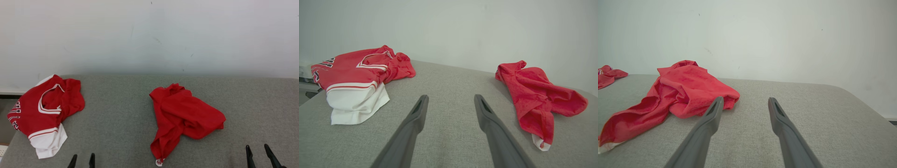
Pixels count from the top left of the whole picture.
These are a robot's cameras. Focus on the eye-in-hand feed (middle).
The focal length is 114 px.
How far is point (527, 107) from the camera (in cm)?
23.8
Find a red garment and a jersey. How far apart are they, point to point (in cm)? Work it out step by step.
Red garment: pixel (532, 93), depth ≈ 25.7 cm
Jersey: pixel (352, 72), depth ≈ 24.5 cm
Difference across the image ≈ 40.8 cm
Depth difference = 25.7 − 24.5 = 1.2 cm
Total distance = √(difference across the image² + depth difference²) = √(40.8² + 1.2²) = 40.8 cm
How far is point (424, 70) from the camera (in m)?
0.383
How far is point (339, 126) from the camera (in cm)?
18.2
